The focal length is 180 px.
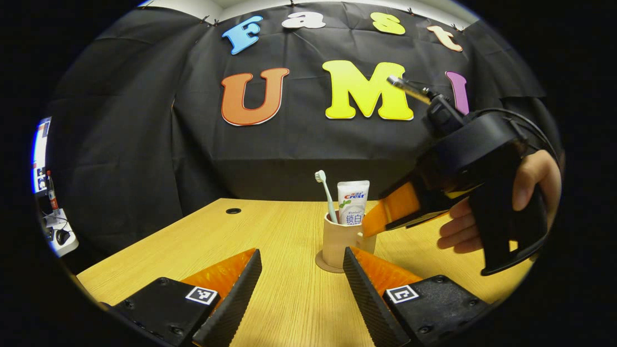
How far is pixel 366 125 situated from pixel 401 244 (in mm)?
472

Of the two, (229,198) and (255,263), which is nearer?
(255,263)

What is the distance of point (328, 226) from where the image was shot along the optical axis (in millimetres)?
255

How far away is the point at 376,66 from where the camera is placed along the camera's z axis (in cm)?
56.5

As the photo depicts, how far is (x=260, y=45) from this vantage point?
588 mm

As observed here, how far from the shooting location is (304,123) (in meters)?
0.613

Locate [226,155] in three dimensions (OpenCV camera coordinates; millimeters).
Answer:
(-306, -77, 613)

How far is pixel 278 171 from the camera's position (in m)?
0.630

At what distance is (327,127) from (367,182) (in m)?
0.427

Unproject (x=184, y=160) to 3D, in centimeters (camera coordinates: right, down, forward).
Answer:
(-50.1, -6.2, 59.2)

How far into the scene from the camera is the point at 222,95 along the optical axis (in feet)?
1.974

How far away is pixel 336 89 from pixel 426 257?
651mm

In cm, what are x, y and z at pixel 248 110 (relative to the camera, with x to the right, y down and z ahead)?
(-22.4, -27.3, 60.6)

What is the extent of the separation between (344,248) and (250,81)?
0.715 m

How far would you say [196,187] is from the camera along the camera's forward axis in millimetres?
627

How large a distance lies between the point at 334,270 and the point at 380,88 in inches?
26.88

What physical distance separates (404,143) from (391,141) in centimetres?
5.4

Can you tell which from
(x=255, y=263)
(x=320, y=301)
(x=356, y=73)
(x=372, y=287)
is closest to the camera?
(x=372, y=287)

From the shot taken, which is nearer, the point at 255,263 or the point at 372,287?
the point at 372,287

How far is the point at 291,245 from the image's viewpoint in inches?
13.38

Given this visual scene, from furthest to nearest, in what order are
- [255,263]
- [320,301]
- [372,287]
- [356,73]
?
[356,73] > [320,301] > [255,263] > [372,287]

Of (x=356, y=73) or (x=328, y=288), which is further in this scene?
(x=356, y=73)

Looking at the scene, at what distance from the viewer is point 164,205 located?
0.525 m
